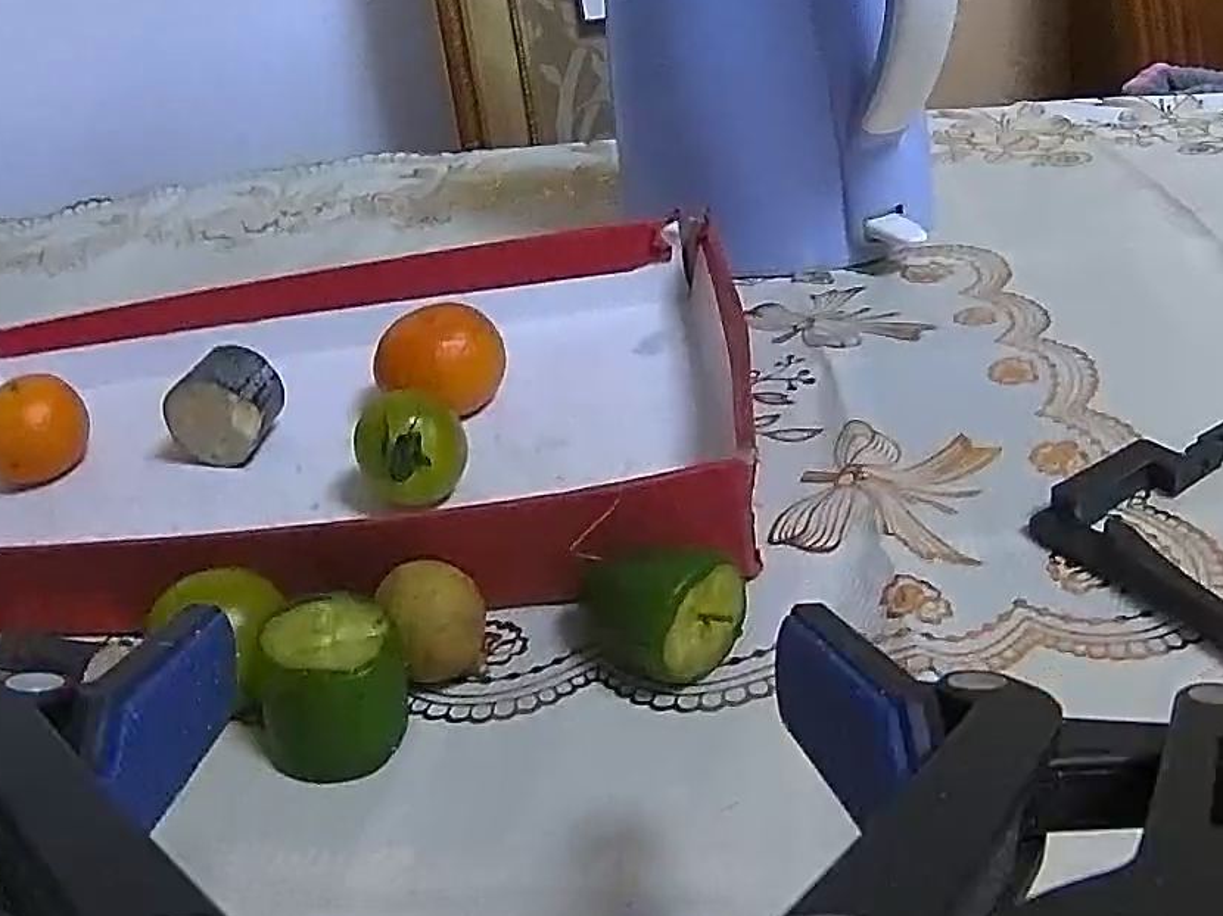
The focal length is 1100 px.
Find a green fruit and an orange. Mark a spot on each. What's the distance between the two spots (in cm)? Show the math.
Green fruit: pixel (671, 611), depth ≈ 23.1 cm
Orange: pixel (442, 352), depth ≈ 36.7 cm
Difference across the image ≈ 8.0 cm
Depth difference = 36.7 − 23.1 = 13.6 cm
Straight-line distance = √(difference across the image² + depth difference²) = √(8.0² + 13.6²) = 15.8 cm
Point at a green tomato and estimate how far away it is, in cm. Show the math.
Pixel: (410, 438)
Edges: (354, 448), (467, 448)
Size in pixels = 467 − 354 = 113 px
Real size ≈ 3.3 cm
Distance from the camera = focal length × real size / size in pixels = 1100 × 3.3 / 113 = 32.1 cm
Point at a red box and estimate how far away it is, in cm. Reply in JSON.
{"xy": [613, 438], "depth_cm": 34.9}
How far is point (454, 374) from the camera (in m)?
0.367
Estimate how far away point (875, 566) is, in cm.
26.7
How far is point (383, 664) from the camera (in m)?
0.229
